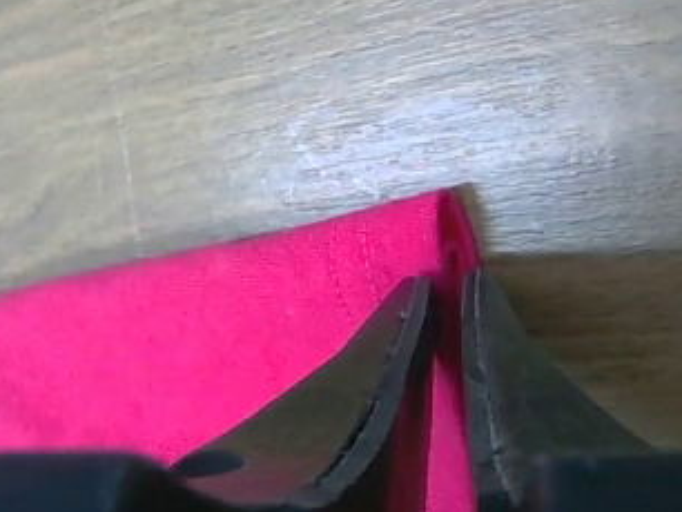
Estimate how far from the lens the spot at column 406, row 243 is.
15.7 centimetres
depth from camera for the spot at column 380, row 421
9.9 centimetres
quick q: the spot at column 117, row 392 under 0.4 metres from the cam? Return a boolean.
True
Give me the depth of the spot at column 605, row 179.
13.7 centimetres
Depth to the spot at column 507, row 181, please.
14.7 centimetres
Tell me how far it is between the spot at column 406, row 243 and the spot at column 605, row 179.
3.8 centimetres
